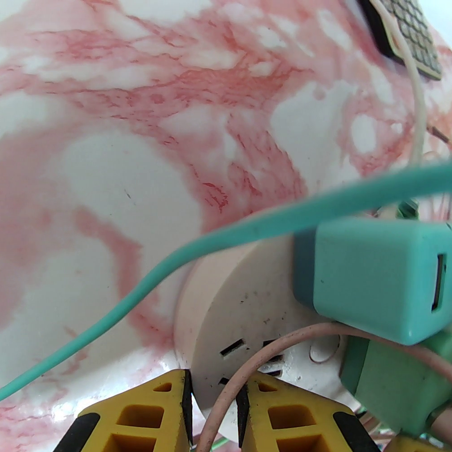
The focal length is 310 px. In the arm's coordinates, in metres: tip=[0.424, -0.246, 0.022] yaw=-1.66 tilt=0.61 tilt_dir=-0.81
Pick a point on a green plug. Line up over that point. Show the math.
Green plug: pixel (402, 383)
Going straight down, the gripper lands at: (197, 372)
Offset right in the image ≈ 0.043 m
Offset up in the image ≈ 0.002 m
Image right, in the arm's axes = (cos(yaw), sin(yaw)) = (cos(-1.66), sin(-1.66)) = (-0.089, -0.996)
Image up, in the arm's axes = (-sin(yaw), cos(yaw)) = (0.996, -0.089)
Move = offset right × image right + offset up × image up = 0.043 × (-0.089, -0.996) + 0.002 × (0.996, -0.089) = (-0.002, -0.043) m
New position = tip + move = (0.424, -0.246) + (-0.002, -0.043) = (0.422, -0.289) m
Distance to move = √((-0.002)² + (-0.043)²) = 0.043 m
Lined up before moving (within 0.02 m)? 0.043 ≥ 0.02, so no
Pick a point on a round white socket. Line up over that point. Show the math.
Round white socket: pixel (240, 314)
Going straight down, the gripper lands at: (197, 372)
Offset right in the image ≈ 0.008 m
Offset up in the image ≈ 0.023 m
Image right, in the arm's axes = (cos(yaw), sin(yaw)) = (cos(-1.66), sin(-1.66)) = (-0.089, -0.996)
Image up, in the arm's axes = (-sin(yaw), cos(yaw)) = (0.996, -0.089)
Move = offset right × image right + offset up × image up = 0.008 × (-0.089, -0.996) + 0.023 × (0.996, -0.089) = (0.022, -0.010) m
New position = tip + move = (0.424, -0.246) + (0.022, -0.010) = (0.446, -0.256) m
Distance to move = √(0.022² + (-0.010)²) = 0.024 m
Lined up before moving (within 0.02 m)? 0.024 ≥ 0.02, so no
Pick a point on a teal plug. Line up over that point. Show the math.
Teal plug: pixel (375, 278)
Going straight down, the gripper lands at: (197, 372)
Offset right in the image ≈ 0.019 m
Offset up in the image ≈ 0.037 m
Image right, in the arm's axes = (cos(yaw), sin(yaw)) = (cos(-1.66), sin(-1.66)) = (-0.089, -0.996)
Image up, in the arm's axes = (-sin(yaw), cos(yaw)) = (0.996, -0.089)
Move = offset right × image right + offset up × image up = 0.019 × (-0.089, -0.996) + 0.037 × (0.996, -0.089) = (0.035, -0.022) m
New position = tip + move = (0.424, -0.246) + (0.035, -0.022) = (0.459, -0.268) m
Distance to move = √(0.035² + (-0.022)²) = 0.041 m
Lined up before moving (within 0.02 m)? 0.041 ≥ 0.02, so no
